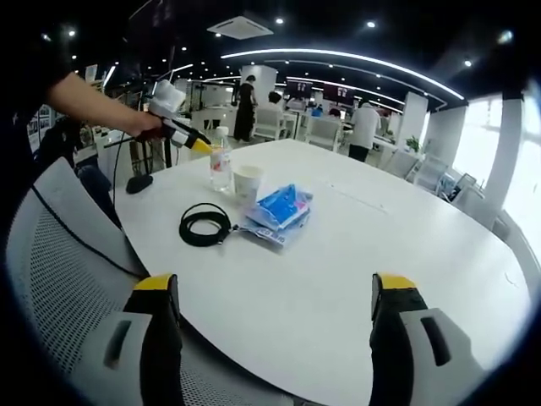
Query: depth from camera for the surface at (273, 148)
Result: 0.956m
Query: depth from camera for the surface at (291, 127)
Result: 3.684m
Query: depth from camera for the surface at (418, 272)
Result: 0.292m
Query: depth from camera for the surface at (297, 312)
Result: 0.224m
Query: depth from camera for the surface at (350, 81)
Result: 4.514m
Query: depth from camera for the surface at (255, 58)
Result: 4.413m
